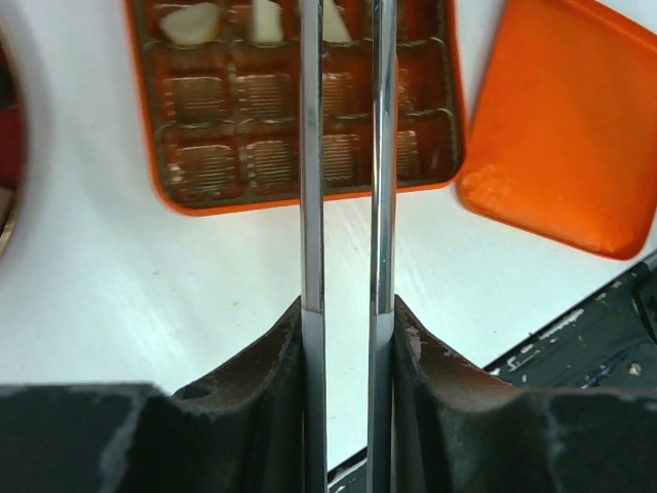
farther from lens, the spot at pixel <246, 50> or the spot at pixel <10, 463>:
the spot at pixel <246, 50>
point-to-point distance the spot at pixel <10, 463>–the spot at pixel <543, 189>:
37.1 centimetres
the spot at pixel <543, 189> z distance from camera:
34.2 centimetres
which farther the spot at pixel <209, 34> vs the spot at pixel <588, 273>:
the spot at pixel <588, 273>
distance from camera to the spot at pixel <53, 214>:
27.4 centimetres
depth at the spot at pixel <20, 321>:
27.5 centimetres
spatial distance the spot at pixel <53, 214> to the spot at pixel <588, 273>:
39.9 centimetres
